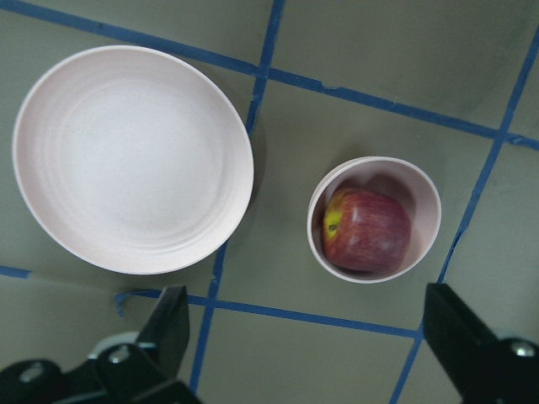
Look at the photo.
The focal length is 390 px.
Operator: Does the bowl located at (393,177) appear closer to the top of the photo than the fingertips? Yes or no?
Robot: yes
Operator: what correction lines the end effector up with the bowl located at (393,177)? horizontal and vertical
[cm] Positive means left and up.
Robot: (-9.2, +1.7)
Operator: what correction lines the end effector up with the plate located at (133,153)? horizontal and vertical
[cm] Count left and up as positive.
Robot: (+14.5, +3.9)
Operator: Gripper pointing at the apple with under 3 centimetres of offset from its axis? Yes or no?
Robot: no
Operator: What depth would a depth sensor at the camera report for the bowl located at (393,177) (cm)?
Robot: 36.5
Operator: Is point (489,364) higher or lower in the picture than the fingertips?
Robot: lower
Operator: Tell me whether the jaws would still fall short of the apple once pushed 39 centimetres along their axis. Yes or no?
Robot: no
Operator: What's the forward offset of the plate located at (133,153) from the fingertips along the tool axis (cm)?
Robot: 20.6
